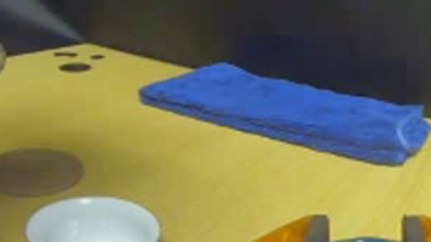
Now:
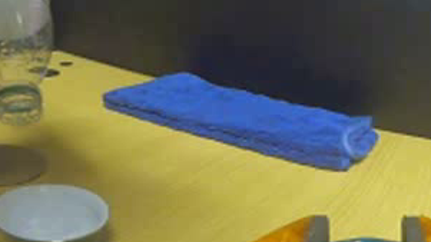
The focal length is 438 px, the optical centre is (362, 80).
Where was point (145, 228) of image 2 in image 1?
[190, 230]
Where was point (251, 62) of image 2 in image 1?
[296, 50]
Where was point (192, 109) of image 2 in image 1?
[235, 102]
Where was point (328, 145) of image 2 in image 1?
[381, 138]
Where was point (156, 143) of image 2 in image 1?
[198, 141]
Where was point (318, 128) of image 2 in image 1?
[369, 119]
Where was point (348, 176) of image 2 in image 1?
[404, 171]
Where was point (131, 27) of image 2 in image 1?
[165, 17]
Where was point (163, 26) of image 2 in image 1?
[200, 15]
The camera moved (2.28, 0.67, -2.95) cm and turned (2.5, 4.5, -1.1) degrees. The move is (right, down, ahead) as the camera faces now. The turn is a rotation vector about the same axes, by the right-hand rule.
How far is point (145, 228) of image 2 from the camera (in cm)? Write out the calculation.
In image 1: (190, 230)
Lens distortion: too large to triangulate
Depth by eye ~ 27.5 cm
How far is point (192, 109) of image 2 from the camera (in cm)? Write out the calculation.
In image 1: (235, 102)
Lens distortion: too large to triangulate
Depth by eye ~ 50.8 cm
